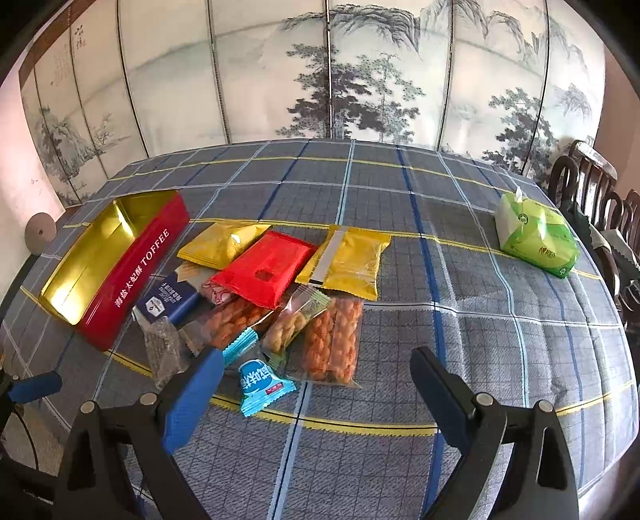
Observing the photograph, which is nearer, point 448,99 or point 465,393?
point 465,393

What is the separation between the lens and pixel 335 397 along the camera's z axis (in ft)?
0.548

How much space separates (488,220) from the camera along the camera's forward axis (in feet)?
1.015

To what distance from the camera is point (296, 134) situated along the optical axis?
3.050 feet

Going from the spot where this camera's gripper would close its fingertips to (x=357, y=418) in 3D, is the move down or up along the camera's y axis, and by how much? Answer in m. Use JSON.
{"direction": "down", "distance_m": 0.066}

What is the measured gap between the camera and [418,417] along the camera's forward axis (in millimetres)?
150

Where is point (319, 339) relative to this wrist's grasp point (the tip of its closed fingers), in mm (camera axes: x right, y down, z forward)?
(2, 11, 53)

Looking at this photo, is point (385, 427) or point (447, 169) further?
point (447, 169)

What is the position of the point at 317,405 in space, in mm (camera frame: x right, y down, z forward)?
(1, 94, 164)

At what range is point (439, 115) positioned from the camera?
78.3 centimetres

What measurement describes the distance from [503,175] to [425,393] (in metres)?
0.630

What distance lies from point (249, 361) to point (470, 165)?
0.605 meters

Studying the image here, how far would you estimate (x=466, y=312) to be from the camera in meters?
0.206

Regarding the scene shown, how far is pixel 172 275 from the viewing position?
0.769 ft

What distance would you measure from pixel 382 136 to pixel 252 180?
77.1cm

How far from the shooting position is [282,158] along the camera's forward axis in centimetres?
45.6

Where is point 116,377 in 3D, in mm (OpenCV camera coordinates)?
(-197, 100, 168)

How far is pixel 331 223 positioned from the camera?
303 mm

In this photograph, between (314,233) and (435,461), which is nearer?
(435,461)

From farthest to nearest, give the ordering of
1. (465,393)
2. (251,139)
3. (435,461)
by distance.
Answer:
(251,139), (435,461), (465,393)

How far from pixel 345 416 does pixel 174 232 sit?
0.302 metres

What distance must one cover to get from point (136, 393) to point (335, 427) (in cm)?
17.7

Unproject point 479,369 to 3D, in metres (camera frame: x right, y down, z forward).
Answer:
(0.142, 0.080, 0.166)

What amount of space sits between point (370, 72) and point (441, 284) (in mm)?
911

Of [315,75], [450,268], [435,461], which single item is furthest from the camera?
[315,75]

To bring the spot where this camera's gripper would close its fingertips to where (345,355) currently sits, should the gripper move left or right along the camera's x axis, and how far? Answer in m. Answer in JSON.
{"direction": "right", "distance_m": 0.021}

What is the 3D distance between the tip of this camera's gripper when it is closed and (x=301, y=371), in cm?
6.7
